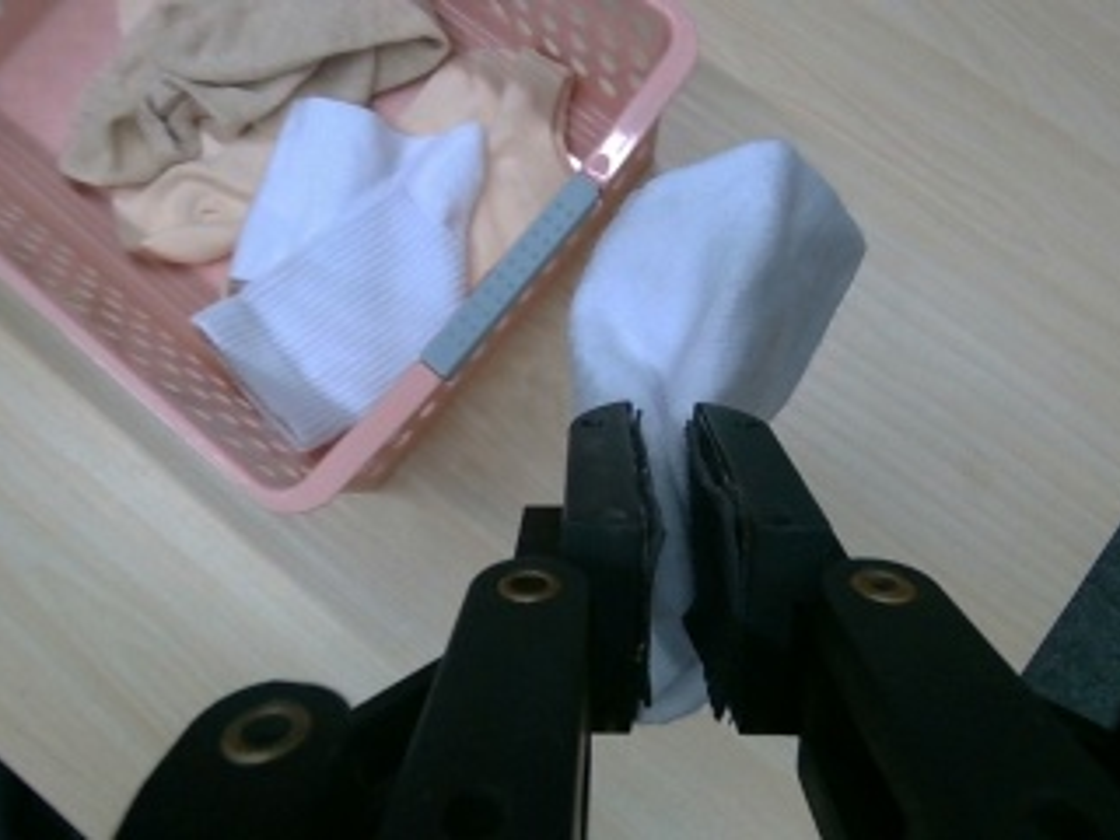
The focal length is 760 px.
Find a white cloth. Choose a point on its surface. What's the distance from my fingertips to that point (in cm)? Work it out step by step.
Where the fingertips would meet: at (657, 463), depth: about 11.2 cm
White cloth: at (348, 260), depth: about 30.1 cm
Forward = object depth - fingertip depth = 30.1 - 11.2 = 18.9 cm
Right of the fingertips: about -10.7 cm
Down from the fingertips: about -6.9 cm
Straight-line distance = sqrt(forward^2 + right^2 + down^2) = sqrt(18.9^2 + (-10.7)^2 + (-6.9)^2) = 22.8 cm
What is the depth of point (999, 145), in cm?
32.6
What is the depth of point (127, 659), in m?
0.308
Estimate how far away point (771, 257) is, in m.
0.113
